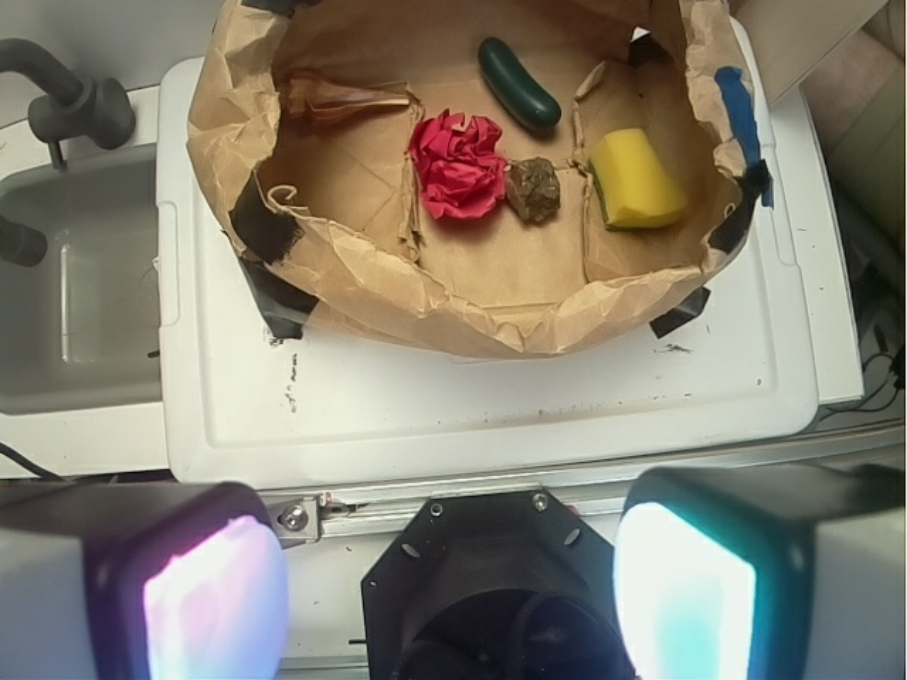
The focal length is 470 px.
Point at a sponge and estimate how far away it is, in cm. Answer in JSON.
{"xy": [641, 197], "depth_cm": 25.8}
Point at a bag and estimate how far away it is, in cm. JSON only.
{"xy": [345, 255], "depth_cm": 16.9}
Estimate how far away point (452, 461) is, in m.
0.285
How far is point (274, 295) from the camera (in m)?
0.252
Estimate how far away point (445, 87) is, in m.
0.305
